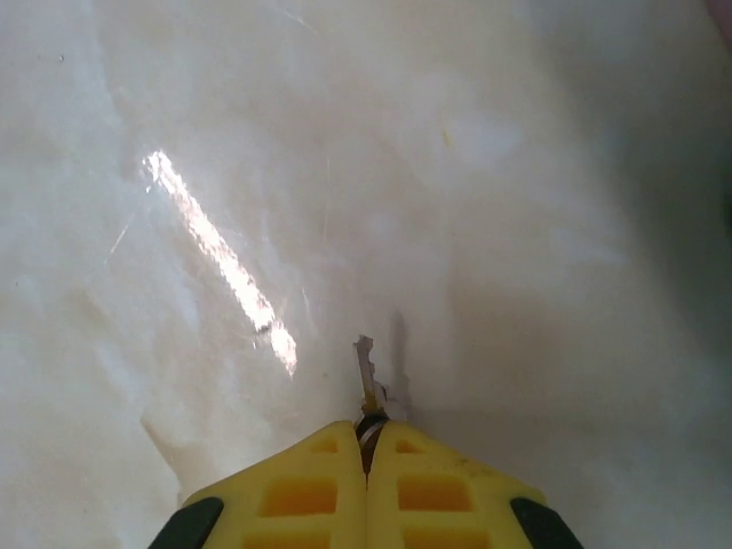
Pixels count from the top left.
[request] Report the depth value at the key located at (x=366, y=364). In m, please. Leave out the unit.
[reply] 0.096
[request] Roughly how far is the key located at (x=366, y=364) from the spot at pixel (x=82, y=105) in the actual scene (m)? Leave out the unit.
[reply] 0.080
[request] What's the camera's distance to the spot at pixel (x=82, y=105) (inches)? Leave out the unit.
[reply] 3.6
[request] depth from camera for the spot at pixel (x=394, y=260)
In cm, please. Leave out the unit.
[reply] 9.2
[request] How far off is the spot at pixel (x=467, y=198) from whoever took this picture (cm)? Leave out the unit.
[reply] 8.8
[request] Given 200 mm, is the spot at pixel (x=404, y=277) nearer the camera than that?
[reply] yes
